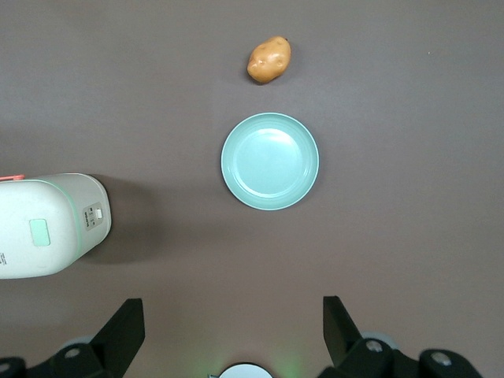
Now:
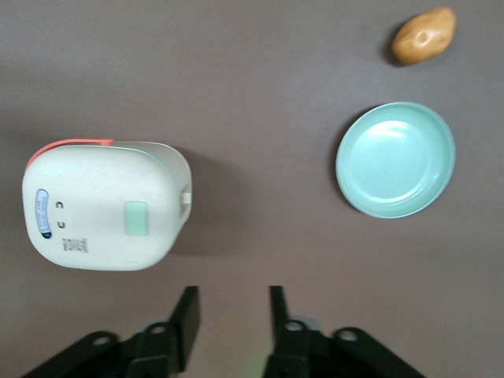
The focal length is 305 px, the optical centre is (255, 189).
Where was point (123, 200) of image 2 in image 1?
[27, 219]
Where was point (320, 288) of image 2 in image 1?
[235, 278]
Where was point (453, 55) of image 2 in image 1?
[303, 69]
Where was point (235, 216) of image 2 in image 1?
[151, 225]
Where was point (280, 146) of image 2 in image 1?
[177, 162]
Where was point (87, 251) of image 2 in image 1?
[5, 263]
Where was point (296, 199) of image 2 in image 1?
[198, 204]
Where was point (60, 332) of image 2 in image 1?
[21, 346]
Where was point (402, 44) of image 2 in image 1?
[251, 68]
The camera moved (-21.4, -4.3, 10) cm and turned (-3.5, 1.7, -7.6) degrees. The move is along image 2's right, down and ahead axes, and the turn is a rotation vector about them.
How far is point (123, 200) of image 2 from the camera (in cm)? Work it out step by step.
Same point in image 1: (27, 219)
Lens distortion: small
With the camera's turn undone = (27, 219) rotated by (3.5, -1.7, 7.6) degrees = (12, 169)
Shift in x = 12 - 123 = -111 px
Pixels from centre = 12 - 255 = -243 px
Depth = (focal length · move right - pixels from centre · move ahead) / shift = (305 · (-21.4) - (-243) · 10) / (-111) = (-6527 - (-2430)) / (-111) = -4097 / (-111) = 36.9 cm
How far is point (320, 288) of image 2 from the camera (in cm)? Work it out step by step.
Same point in image 1: (235, 278)
Lens distortion: small
With the camera's turn undone = (235, 278) rotated by (3.5, -1.7, 7.6) degrees = (216, 254)
Shift in x = 216 - 320 = -104 px
Pixels from centre = 216 - 255 = -39 px
Depth = (focal length · move right - pixels from centre · move ahead) / shift = (305 · (-21.4) - (-39) · 10) / (-104) = (-6527 - (-390)) / (-104) = -6137 / (-104) = 59.0 cm
